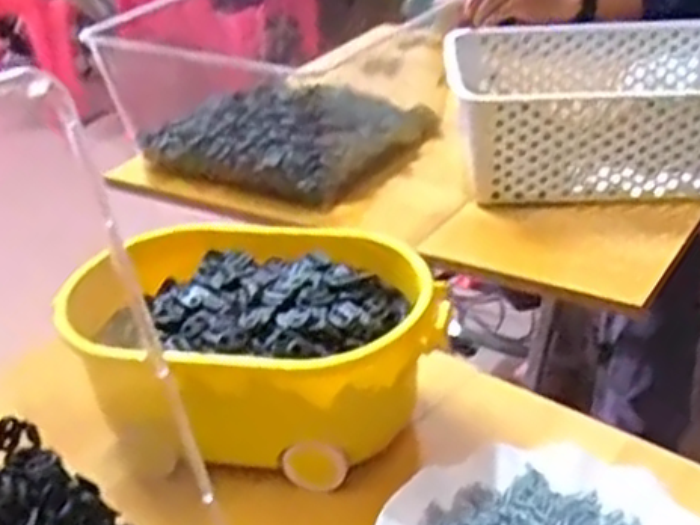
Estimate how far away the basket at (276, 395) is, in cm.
62.6
